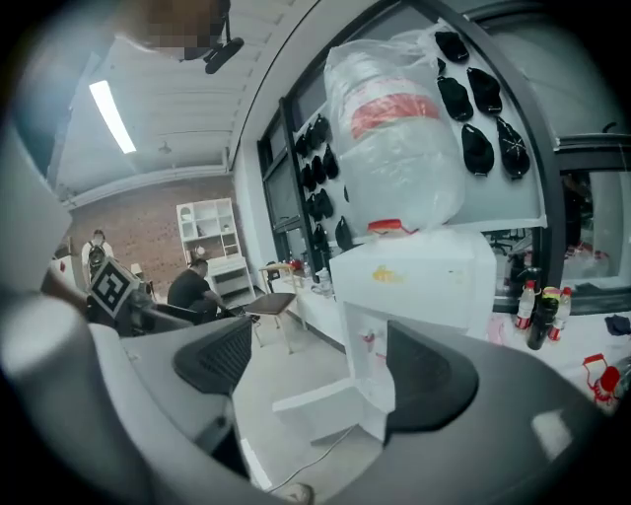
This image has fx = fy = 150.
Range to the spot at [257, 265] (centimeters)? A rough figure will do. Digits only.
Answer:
246
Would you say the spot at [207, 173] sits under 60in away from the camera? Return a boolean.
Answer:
false
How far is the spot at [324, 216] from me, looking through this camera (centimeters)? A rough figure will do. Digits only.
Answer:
133
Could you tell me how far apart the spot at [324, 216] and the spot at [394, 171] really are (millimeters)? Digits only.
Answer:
1128
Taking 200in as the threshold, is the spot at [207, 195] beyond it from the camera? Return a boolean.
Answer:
false
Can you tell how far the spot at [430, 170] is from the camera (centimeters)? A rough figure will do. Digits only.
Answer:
19
